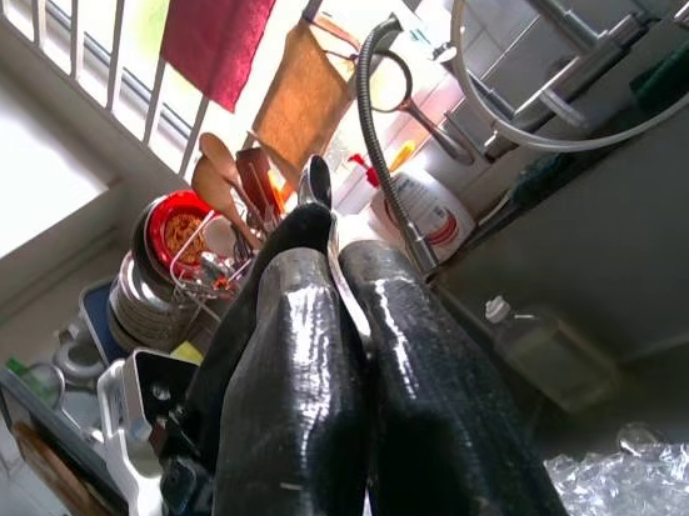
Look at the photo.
* **the bottle @ (552, 355) real width (centimetres):** 7
* **the bottle @ (552, 355) max extent (centimetres):** 16
